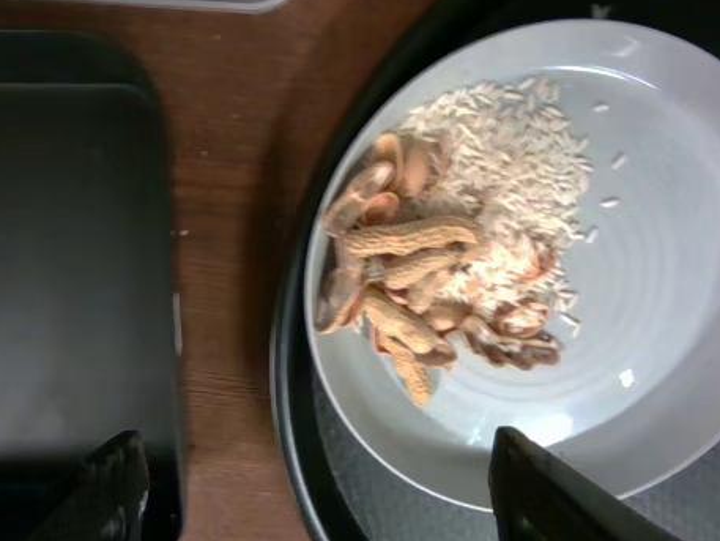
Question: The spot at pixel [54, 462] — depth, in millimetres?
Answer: 214

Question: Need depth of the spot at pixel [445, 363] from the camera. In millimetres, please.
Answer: 203

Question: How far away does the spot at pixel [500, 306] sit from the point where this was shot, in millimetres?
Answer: 208

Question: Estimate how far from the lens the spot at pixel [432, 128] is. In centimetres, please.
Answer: 19.5

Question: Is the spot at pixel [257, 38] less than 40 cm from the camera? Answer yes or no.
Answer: Yes

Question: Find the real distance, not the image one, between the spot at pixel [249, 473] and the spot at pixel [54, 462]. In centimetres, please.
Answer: 8.6

